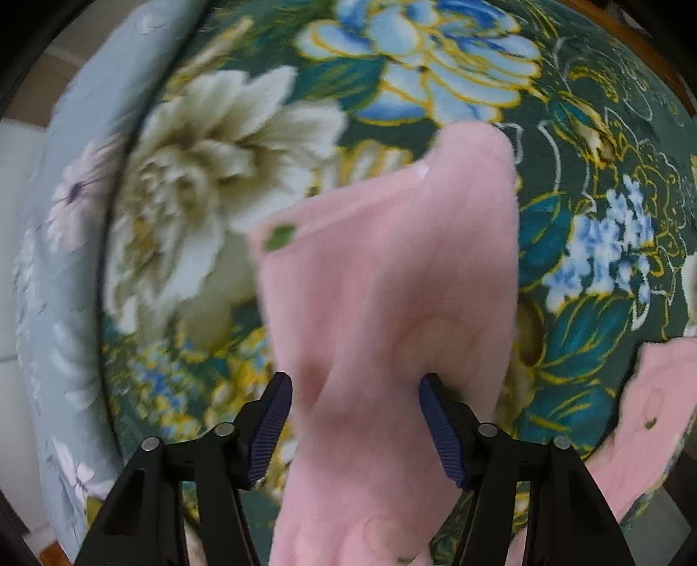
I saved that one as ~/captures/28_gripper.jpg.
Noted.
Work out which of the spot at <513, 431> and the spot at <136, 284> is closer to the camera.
spot at <513, 431>
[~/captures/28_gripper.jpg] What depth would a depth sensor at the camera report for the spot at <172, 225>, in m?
0.203
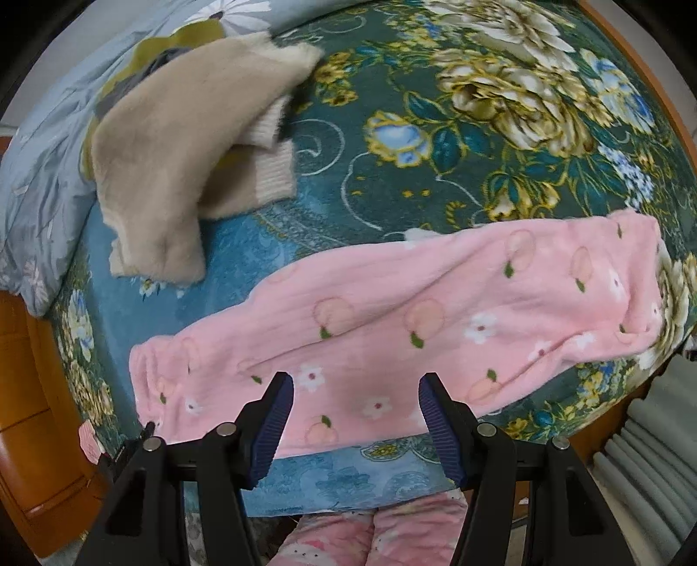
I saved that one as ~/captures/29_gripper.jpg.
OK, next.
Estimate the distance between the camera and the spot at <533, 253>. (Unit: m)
0.223
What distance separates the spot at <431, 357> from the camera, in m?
0.275
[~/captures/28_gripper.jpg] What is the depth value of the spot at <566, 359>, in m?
0.143
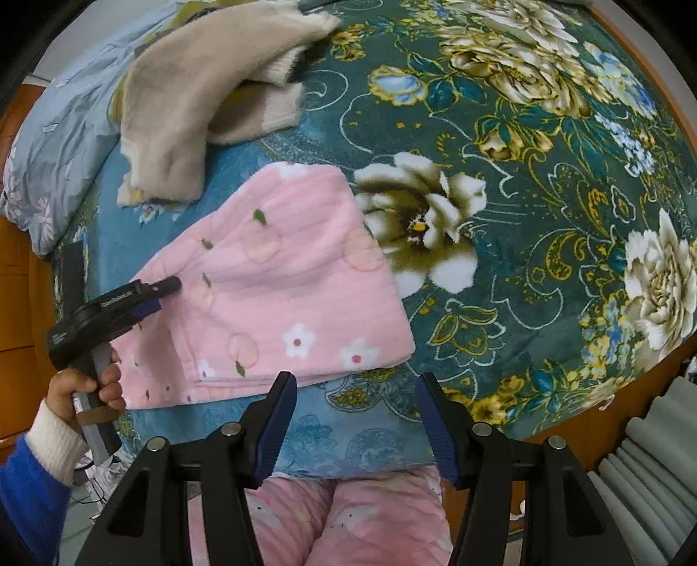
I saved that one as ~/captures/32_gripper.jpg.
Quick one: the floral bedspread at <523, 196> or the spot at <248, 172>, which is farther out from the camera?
spot at <248, 172>
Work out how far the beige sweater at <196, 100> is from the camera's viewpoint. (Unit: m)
0.217
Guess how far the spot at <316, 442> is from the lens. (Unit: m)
0.295
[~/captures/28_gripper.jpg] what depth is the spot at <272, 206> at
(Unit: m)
0.179
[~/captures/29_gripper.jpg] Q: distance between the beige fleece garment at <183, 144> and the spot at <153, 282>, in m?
0.256
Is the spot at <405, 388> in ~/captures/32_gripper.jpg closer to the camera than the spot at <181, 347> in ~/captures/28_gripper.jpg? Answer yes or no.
no
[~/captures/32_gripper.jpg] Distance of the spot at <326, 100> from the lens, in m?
0.272
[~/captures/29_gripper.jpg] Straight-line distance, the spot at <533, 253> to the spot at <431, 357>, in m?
0.155
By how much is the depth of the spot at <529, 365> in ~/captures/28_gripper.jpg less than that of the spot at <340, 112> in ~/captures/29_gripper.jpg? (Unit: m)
0.121
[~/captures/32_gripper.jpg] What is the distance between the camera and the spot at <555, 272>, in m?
0.230
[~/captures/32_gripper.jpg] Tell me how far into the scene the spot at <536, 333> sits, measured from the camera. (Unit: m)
0.241
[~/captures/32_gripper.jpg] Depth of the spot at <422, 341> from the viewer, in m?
0.267
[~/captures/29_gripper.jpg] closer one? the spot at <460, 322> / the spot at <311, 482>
spot at <460, 322>
